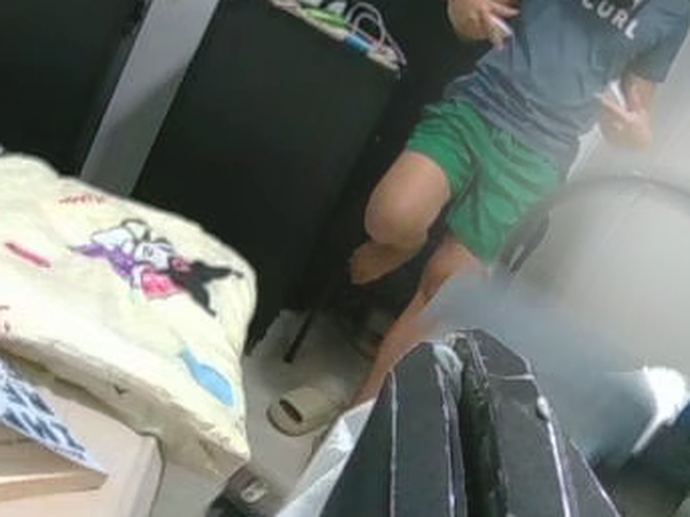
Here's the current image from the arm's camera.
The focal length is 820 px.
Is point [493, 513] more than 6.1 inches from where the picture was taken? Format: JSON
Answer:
{"estimate": false}
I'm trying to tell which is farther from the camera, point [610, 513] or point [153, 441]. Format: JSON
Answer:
{"estimate": "point [153, 441]"}
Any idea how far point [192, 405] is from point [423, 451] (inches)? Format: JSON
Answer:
{"estimate_in": 35.3}
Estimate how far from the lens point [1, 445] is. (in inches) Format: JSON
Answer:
{"estimate_in": 31.5}
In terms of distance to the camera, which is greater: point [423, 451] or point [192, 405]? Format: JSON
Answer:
{"estimate": "point [192, 405]"}
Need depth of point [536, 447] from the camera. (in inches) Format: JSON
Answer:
{"estimate_in": 3.0}
